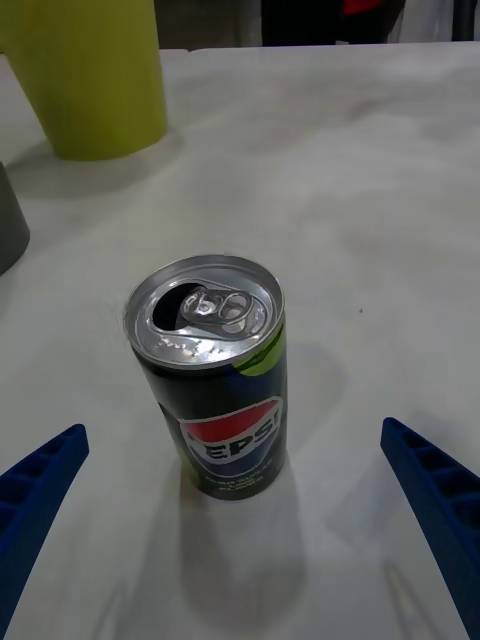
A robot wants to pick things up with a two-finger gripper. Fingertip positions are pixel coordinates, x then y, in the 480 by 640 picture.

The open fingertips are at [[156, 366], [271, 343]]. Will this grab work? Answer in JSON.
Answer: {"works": false, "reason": "too_narrow"}

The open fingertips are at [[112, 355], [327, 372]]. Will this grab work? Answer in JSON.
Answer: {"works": true}

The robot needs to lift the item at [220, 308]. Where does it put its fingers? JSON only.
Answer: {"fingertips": [[117, 381], [311, 340]]}

